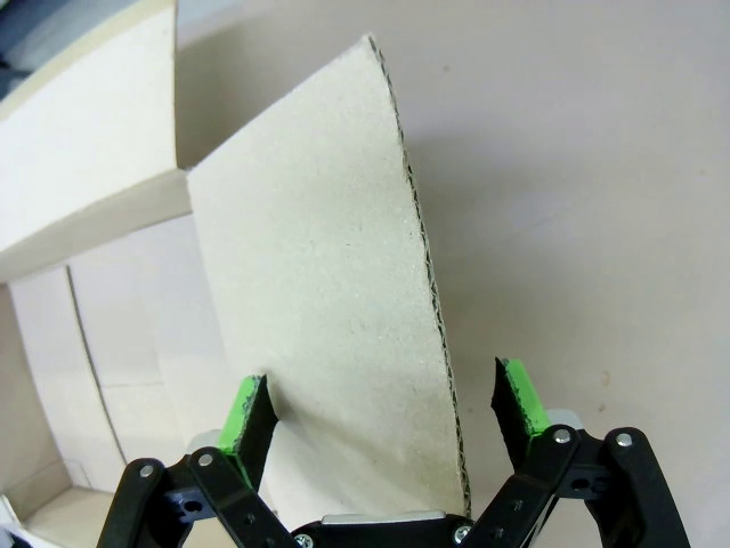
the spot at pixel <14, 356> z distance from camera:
0.34 m
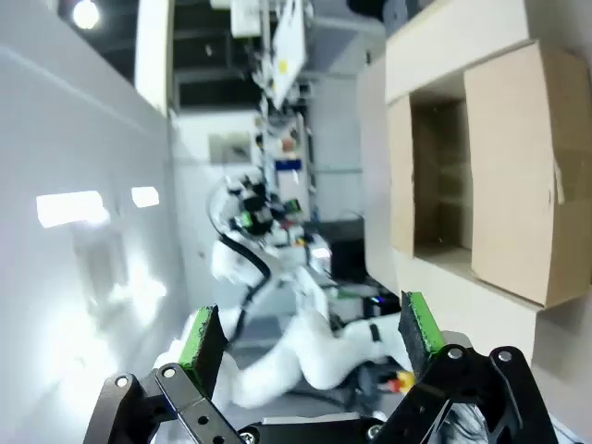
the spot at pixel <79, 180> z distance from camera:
2.40 m
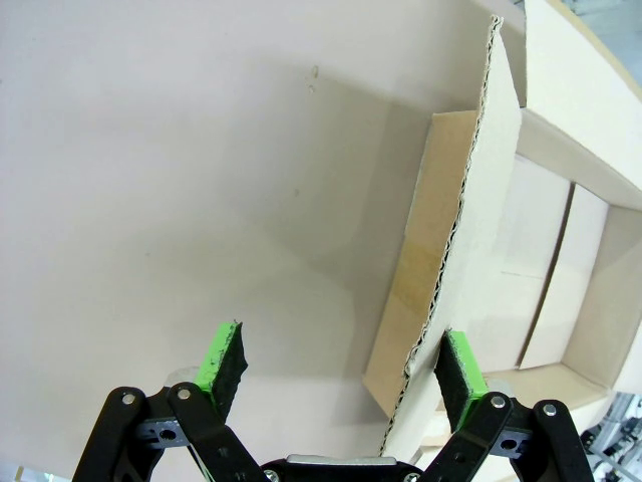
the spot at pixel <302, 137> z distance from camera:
0.26 m
